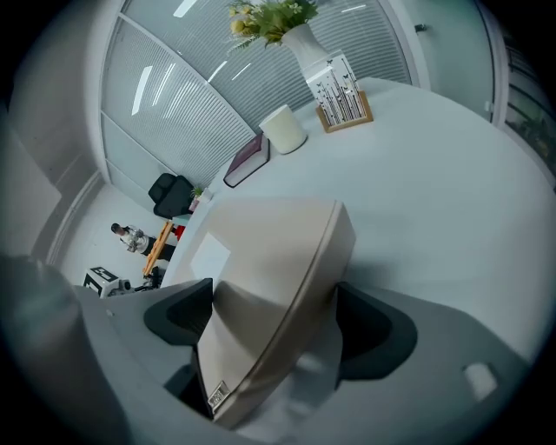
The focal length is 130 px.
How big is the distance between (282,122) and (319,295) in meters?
0.294

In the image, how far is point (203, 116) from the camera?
2.395 ft

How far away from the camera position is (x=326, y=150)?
0.210 m

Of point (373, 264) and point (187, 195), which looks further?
point (187, 195)

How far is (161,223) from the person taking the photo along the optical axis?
248.4 cm

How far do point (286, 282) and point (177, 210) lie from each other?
1536 millimetres

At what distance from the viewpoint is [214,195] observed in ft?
1.748

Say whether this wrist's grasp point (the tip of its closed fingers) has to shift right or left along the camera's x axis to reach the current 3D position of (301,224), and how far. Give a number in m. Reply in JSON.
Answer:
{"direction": "right", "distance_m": 0.023}

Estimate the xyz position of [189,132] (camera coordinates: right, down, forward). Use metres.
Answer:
(-0.709, -0.702, 0.844)

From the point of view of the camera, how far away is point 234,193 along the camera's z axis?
374mm

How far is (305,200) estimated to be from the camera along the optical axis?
9.4 cm

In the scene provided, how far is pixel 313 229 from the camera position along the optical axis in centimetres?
7.7

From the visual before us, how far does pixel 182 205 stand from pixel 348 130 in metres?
1.537

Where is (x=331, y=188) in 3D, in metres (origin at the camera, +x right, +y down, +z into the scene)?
(0.070, -0.039, 0.159)

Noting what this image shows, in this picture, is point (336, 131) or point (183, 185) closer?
point (336, 131)

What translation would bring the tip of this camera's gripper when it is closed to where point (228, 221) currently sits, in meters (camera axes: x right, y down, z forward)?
(-0.039, -0.050, 0.015)

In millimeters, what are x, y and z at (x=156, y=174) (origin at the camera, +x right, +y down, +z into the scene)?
(-1543, -570, 1296)

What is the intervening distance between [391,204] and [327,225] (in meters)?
0.085

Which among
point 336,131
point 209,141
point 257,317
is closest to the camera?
point 257,317

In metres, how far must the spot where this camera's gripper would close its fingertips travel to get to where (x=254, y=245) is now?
0.039

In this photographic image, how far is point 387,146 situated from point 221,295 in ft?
0.811

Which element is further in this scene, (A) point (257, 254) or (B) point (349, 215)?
(B) point (349, 215)

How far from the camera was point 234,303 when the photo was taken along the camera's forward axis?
73 millimetres

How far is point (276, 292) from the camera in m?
0.068

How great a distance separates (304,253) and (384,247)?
0.244 feet

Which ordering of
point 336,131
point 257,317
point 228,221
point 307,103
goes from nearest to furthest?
point 257,317, point 228,221, point 336,131, point 307,103

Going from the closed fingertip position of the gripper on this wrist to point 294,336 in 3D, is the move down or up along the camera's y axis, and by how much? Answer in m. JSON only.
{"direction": "down", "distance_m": 0.033}
